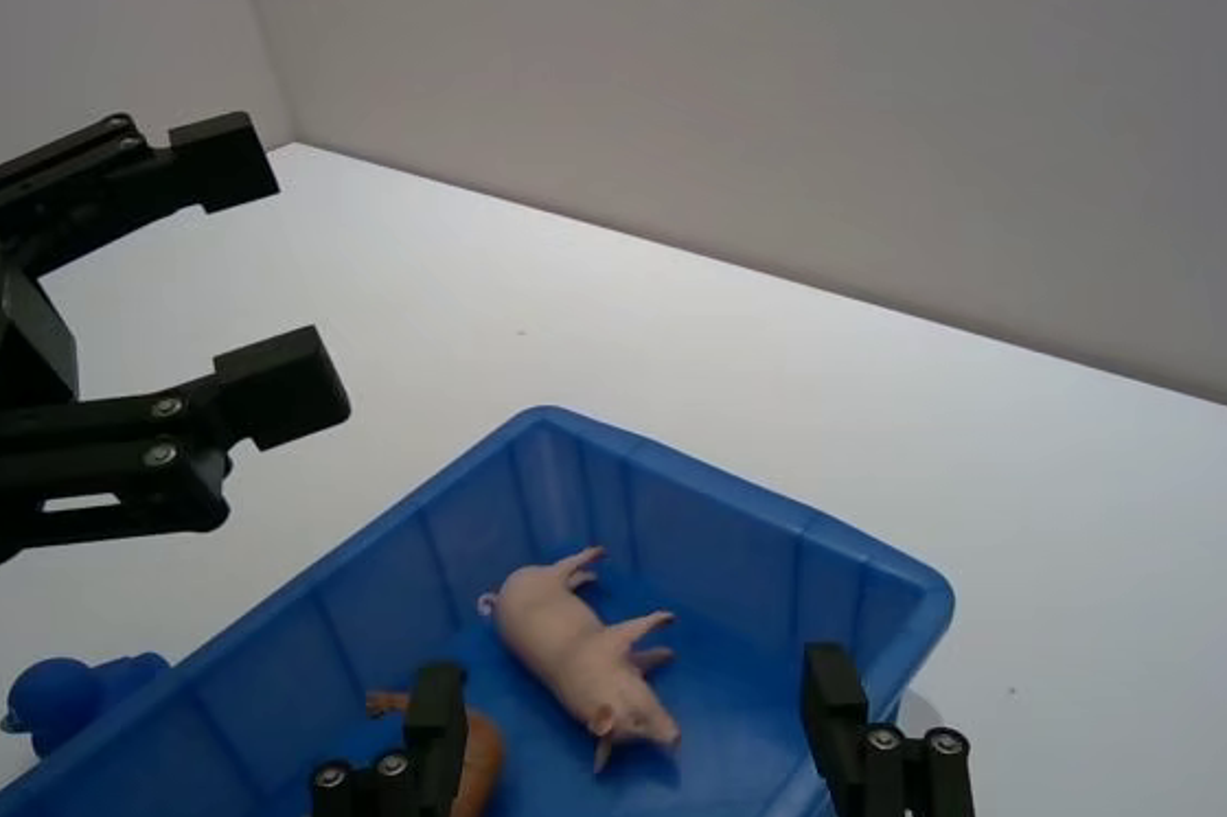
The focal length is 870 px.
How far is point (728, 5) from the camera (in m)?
0.488
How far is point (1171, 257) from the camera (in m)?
0.404
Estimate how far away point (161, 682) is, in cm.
26.1
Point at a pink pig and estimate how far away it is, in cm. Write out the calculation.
Position in the image: (579, 656)
Edge pixels: (553, 689), (661, 611)
Span in pixels = √((661 − 553)² + (689 − 611)²) = 133 px
True span ≈ 5.0 cm
Depth = focal length × true span / span in pixels = 870 × 5.0 / 133 = 32.7 cm
